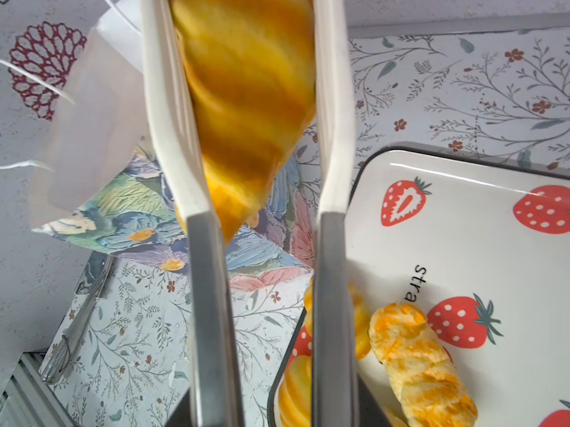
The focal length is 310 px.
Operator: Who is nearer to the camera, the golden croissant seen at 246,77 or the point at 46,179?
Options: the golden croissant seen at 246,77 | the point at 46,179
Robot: the golden croissant seen at 246,77
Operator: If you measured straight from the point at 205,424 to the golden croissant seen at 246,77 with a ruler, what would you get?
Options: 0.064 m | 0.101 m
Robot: 0.101 m
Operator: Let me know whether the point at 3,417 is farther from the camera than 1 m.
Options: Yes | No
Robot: No
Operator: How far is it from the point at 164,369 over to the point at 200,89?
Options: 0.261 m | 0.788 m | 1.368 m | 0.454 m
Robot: 0.454 m
